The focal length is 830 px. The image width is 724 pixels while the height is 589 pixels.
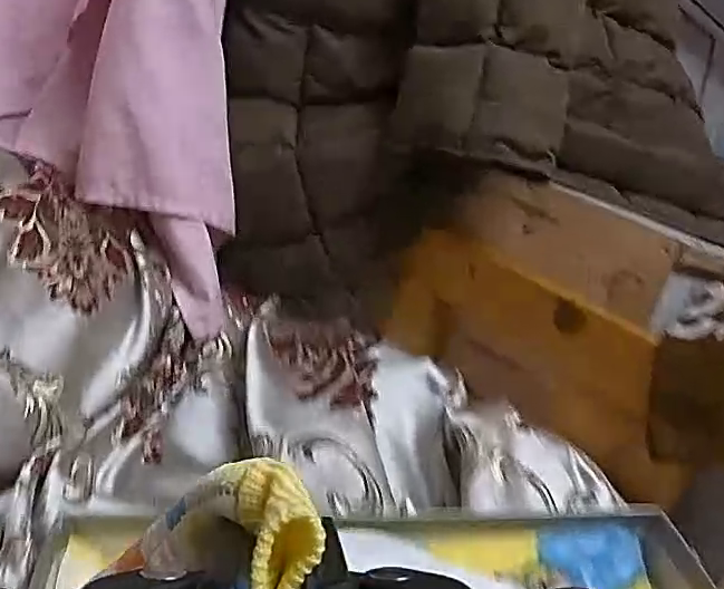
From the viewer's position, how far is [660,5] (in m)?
0.88

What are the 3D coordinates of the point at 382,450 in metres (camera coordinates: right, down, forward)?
(0.014, 0.104, 0.555)

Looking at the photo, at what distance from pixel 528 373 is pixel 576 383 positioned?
1.80 inches

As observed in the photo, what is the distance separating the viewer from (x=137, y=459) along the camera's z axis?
546mm

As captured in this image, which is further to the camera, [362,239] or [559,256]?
[362,239]

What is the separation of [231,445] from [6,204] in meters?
0.23

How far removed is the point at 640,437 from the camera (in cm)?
56.1

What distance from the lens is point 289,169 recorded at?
702mm

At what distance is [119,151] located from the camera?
648mm

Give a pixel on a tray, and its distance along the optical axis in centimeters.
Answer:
(671,541), 45.2 centimeters

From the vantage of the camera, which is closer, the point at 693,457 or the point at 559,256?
the point at 693,457

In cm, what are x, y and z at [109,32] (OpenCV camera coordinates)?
(-20.4, -21.9, 64.6)

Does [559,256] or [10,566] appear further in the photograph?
[559,256]

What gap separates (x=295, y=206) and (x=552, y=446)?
302 millimetres

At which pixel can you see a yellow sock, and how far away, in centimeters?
(269,519), 13.7 centimeters

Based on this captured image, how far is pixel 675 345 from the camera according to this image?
0.56 m

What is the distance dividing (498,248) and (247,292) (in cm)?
22.3

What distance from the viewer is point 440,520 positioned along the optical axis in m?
0.45

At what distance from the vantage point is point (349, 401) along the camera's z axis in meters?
0.58
